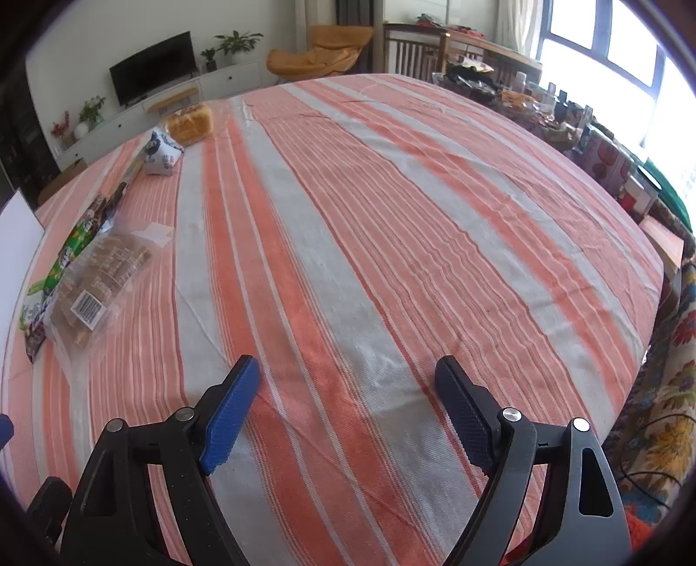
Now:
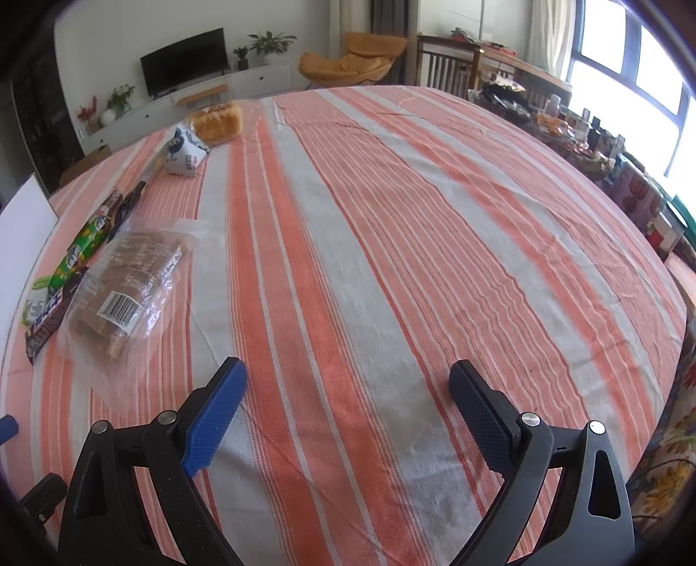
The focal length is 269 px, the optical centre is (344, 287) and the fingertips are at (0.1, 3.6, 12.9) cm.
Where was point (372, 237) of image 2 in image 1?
[332, 209]
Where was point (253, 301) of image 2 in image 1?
[229, 270]
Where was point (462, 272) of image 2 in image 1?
[415, 230]
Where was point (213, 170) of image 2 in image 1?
[189, 167]
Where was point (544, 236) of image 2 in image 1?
[499, 196]
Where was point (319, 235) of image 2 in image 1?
[285, 212]
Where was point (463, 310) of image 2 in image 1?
[416, 261]
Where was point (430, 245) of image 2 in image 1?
[385, 211]
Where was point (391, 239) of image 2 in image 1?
[349, 209]
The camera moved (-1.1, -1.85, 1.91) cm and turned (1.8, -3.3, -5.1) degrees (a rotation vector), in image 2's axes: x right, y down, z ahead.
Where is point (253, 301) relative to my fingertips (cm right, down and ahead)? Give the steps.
Same point in image 1: (229, 270)
Lens distortion: too large to triangulate
Depth by eye ≈ 14.0 cm
Right of the camera ≈ -4.9 cm
Down from the camera ≈ 0.7 cm
Offset = (right, down, depth) - fingertips = (-4.9, 0.7, 14.0) - (0.1, 3.6, 12.9) = (-5.0, -2.9, 1.1) cm
Between the fingers? no
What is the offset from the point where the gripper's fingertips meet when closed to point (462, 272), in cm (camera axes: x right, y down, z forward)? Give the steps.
Same point in image 1: (415, 230)
Lens distortion: small
Without the rotation = (415, 230) rotated by (-1.8, 3.3, 5.1) degrees = (436, 245)
Disparity in y = 245 - 272 = -27 px
Pixels from centre = 245 - 287 = -42 px
Depth = (focal length * move down - pixels from centre * move ahead) / disparity = (269 * (-1.85) - (-42) * 1.91) / (-27) = (-497.65 - (-80.22)) / (-27) = -417.43 / (-27) = 15.5 cm
Right of the camera ≈ 7.3 cm
Down from the camera ≈ -0.9 cm
Offset = (right, down, depth) - fingertips = (7.3, -0.9, 15.5) - (0.1, 3.6, 12.9) = (7.2, -4.5, 2.6) cm
Between the fingers? no
